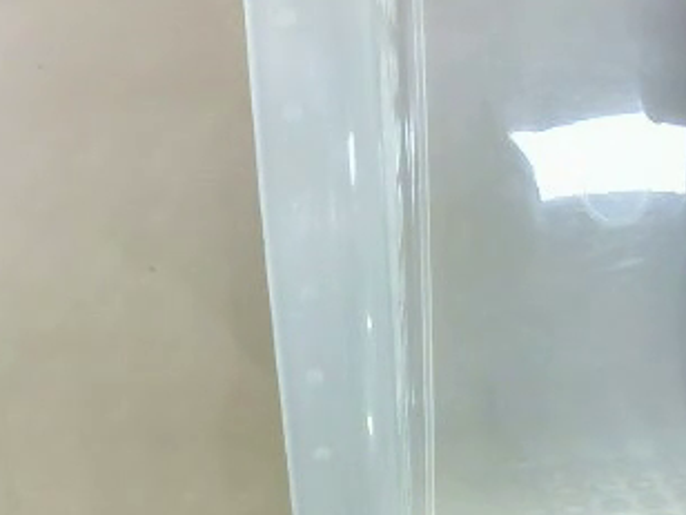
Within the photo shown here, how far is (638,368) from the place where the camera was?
17.9 cm

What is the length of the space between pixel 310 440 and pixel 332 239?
0.076 feet

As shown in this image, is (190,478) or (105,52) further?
(190,478)

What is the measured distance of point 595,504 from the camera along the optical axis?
19.0cm

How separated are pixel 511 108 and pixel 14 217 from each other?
116 millimetres

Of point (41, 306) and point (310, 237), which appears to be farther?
point (41, 306)

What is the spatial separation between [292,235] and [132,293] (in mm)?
106

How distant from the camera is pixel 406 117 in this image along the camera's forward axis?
0.169 m

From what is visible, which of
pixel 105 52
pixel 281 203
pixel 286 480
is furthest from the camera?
pixel 286 480

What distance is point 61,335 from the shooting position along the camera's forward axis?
0.622 ft

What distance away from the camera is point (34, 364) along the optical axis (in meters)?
0.193

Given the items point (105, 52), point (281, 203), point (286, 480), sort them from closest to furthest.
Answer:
point (281, 203), point (105, 52), point (286, 480)

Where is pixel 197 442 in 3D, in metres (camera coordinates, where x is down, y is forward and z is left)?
(0.045, 0.194, 0.037)

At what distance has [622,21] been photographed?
0.161m

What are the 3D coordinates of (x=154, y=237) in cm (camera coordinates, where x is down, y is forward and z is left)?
(-0.5, 18.1, 4.3)

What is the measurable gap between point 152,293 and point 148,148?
0.034 metres

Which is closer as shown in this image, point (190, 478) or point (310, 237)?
point (310, 237)

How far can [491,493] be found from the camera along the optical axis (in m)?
0.192

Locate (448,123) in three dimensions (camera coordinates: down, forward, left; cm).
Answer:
(-2.9, 17.0, -2.2)

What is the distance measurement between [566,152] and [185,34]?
0.280ft

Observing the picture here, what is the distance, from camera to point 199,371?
18.9 centimetres

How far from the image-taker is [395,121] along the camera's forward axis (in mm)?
167
